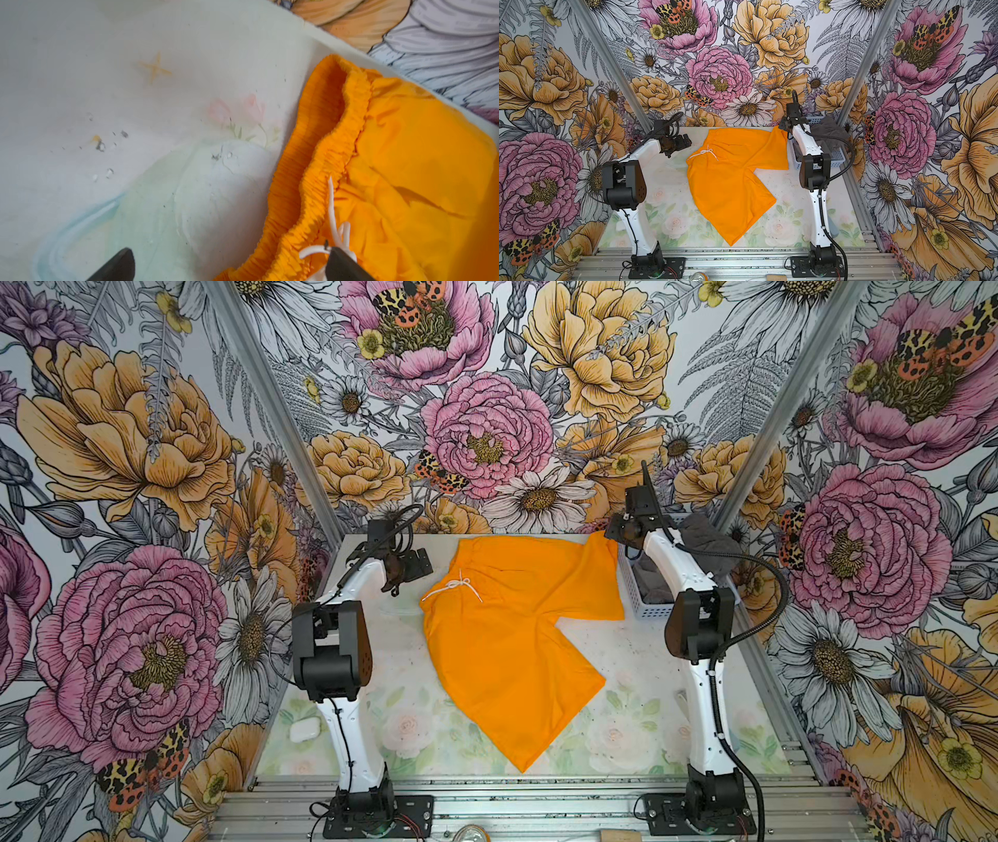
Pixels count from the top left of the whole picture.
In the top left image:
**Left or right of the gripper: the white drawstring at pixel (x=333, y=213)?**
right

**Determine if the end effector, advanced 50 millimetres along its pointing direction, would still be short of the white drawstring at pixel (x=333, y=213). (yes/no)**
yes

